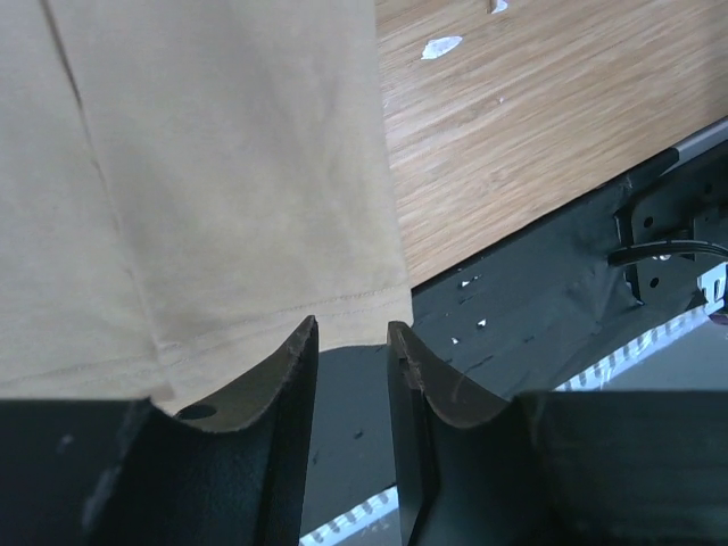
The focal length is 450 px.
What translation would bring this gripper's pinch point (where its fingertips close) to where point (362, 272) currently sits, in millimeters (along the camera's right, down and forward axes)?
(2, -20, 56)

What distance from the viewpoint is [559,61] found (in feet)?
0.647

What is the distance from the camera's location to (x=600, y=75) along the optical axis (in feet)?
0.675

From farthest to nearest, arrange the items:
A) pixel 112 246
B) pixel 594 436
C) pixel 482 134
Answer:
1. pixel 482 134
2. pixel 112 246
3. pixel 594 436

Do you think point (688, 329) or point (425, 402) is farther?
point (688, 329)

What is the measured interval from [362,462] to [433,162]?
0.531 feet

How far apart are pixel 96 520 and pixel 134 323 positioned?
0.172 metres

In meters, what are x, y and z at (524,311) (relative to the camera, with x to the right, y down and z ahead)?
(0.086, 0.019, 0.241)

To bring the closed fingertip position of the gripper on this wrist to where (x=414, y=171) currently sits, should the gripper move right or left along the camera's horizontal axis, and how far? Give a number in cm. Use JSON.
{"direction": "right", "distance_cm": 2.5}

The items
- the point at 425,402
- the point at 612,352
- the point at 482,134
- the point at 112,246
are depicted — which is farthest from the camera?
the point at 612,352

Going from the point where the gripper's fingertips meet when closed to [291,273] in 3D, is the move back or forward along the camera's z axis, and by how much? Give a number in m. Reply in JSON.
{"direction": "forward", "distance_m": 0.046}

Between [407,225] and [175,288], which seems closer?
[175,288]

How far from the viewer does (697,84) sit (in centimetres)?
22.4

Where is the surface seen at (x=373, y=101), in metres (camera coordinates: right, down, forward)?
(0.003, -0.070, 0.179)

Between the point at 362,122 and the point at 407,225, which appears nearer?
the point at 362,122

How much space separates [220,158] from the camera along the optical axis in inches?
6.68

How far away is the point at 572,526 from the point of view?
1.18 inches

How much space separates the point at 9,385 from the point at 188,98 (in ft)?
0.440

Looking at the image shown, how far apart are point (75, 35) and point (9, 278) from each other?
0.089 metres

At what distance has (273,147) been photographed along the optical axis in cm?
17.4

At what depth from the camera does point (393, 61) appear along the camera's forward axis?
0.578 ft

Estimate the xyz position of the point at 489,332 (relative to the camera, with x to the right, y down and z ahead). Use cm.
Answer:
(6.7, 3.1, 23.9)

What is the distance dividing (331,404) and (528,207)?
0.455 feet

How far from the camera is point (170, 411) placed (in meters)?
0.201

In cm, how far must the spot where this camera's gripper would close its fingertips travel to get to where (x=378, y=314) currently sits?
6.6

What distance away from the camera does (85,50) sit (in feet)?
0.476

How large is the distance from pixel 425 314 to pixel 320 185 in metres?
0.084
